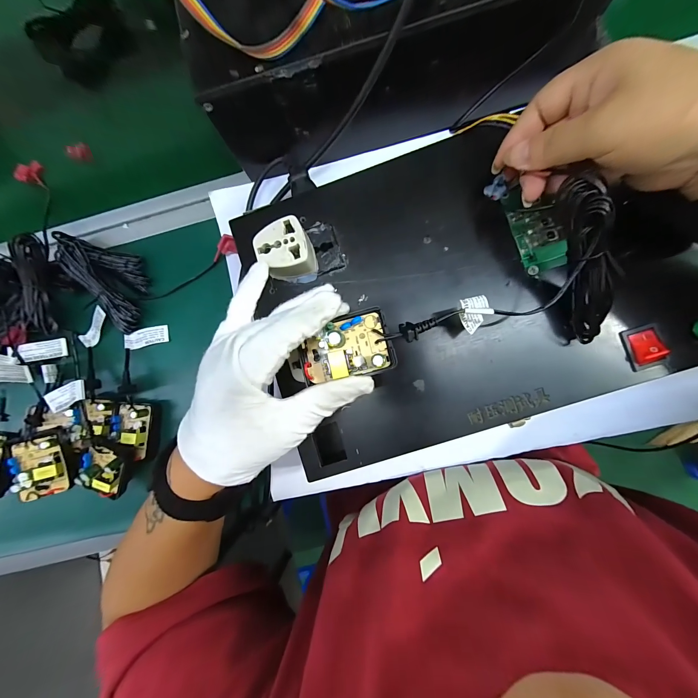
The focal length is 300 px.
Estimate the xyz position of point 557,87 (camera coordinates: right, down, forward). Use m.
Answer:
(0.121, -0.152, 0.177)

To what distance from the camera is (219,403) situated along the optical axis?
168mm

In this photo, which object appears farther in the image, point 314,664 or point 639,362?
point 639,362

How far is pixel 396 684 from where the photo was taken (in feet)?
0.520

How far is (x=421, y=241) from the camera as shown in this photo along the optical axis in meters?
0.244

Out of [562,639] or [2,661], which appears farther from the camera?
[2,661]

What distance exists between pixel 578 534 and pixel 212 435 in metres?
0.233

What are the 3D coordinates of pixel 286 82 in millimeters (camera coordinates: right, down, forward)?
(-45, -191, 218)

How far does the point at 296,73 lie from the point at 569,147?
18.5cm

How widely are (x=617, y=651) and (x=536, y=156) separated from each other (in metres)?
0.263

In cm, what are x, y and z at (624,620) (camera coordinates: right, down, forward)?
(13.4, 13.2, 14.8)

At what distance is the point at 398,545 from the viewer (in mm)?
224

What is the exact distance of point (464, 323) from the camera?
0.692 ft

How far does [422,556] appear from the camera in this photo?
0.217 m

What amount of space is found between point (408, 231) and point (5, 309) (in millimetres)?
404

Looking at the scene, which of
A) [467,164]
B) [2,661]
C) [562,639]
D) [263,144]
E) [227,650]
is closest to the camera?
[562,639]

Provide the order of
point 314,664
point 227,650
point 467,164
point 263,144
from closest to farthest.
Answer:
point 314,664, point 227,650, point 467,164, point 263,144

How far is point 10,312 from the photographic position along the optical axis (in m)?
0.311

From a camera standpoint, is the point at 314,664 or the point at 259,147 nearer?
the point at 314,664

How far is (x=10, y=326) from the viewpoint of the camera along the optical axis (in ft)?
1.000

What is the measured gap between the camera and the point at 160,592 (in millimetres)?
234

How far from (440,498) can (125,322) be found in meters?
0.342

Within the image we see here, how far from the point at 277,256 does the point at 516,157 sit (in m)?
0.170
